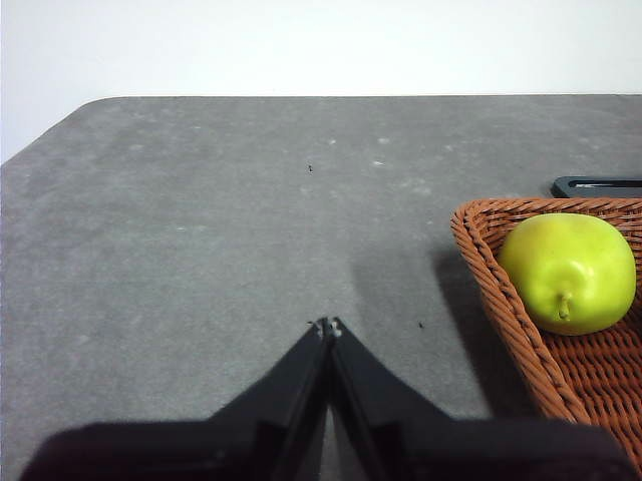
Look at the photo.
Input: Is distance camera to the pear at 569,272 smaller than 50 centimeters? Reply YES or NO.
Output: YES
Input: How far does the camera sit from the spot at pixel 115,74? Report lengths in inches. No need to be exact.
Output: 28 inches
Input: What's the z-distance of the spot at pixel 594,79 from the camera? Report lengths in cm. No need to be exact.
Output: 75 centimeters
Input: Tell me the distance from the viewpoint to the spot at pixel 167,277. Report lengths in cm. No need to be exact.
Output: 34 centimeters
